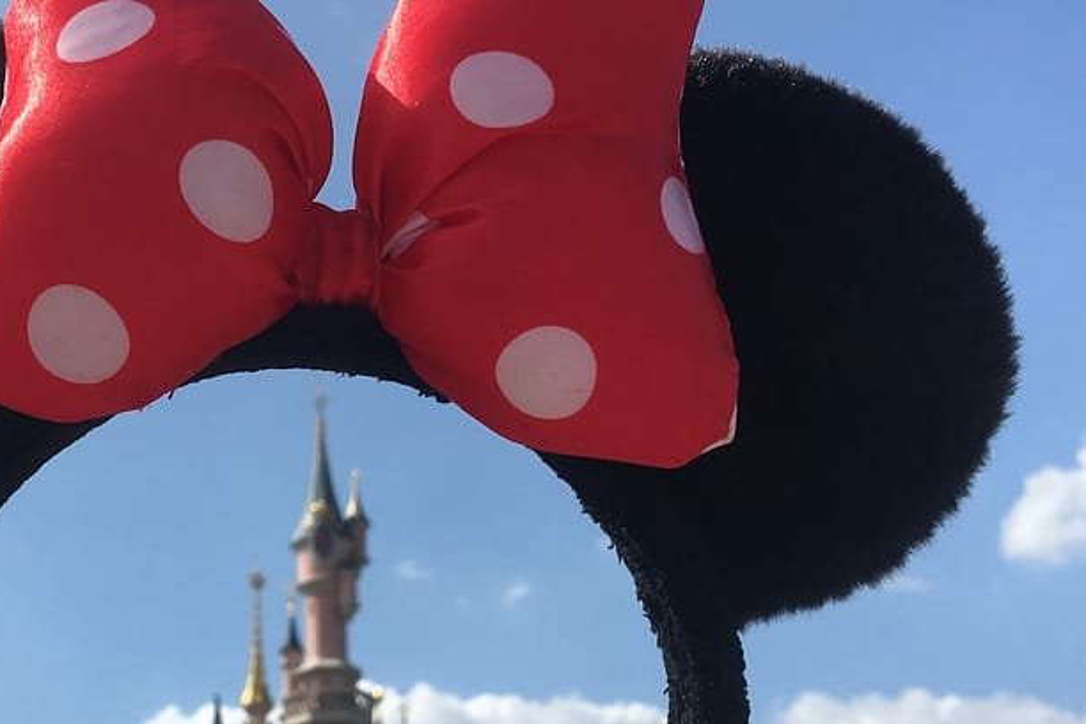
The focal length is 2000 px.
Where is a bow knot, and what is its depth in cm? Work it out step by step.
Location: (338, 259)
Edge pixels: (338, 304), (339, 210)
Apparent span = √((339 - 338)² + (304 - 210)²) = 94 px
Actual span ≈ 1.7 cm
Depth = focal length × actual span / apparent span = 2000 × 1.7 / 94 = 36.2 cm
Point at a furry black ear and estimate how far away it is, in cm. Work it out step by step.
Location: (826, 345)
Edge pixels: (810, 605), (836, 89)
Apparent span = √((836 - 810)² + (605 - 89)²) = 517 px
Actual span ≈ 9.2 cm
Depth = focal length × actual span / apparent span = 2000 × 9.2 / 517 = 35.6 cm
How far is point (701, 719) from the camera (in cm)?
35.3
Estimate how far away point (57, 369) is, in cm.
34.7
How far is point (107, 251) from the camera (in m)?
0.346
